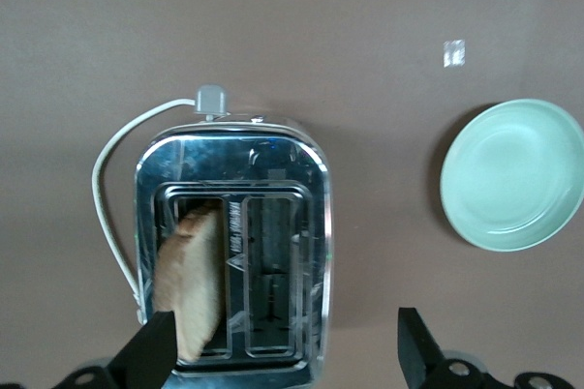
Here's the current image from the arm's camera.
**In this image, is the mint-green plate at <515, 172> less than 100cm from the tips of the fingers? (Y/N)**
Y.

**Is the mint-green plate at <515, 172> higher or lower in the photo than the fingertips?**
Higher.

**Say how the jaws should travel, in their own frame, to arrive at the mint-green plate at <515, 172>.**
Right: 27.7cm, up: 3.8cm, forward: 33.3cm.

